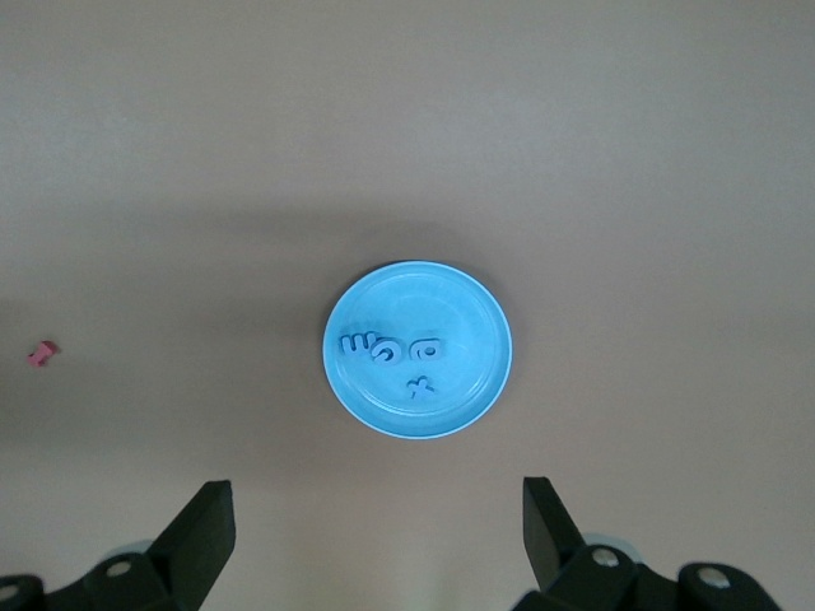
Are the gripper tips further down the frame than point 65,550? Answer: no
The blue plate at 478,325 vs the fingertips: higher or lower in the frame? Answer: higher
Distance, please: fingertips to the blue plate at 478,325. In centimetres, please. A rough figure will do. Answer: 37 centimeters
